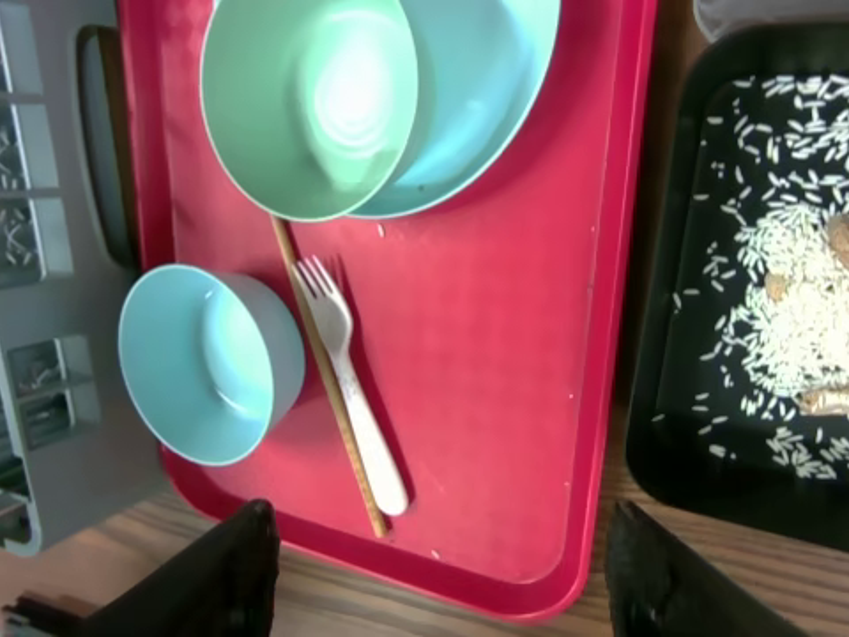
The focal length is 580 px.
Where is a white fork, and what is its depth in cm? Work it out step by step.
Position in the image: (322, 291)
Opposite edges: (310, 259), (400, 514)
Span in pixels = sqrt((400 - 310)^2 + (514 - 259)^2) = 270 px
Real span: about 15.9 cm
Depth = focal length * real span / span in pixels = 580 * 15.9 / 270 = 34.2 cm
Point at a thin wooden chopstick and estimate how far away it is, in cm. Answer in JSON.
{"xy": [368, 503], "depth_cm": 34.7}
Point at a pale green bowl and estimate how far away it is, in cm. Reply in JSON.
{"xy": [310, 61], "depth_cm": 30.4}
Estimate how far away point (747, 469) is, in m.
0.261
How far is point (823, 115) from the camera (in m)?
0.223
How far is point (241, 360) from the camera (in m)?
0.370
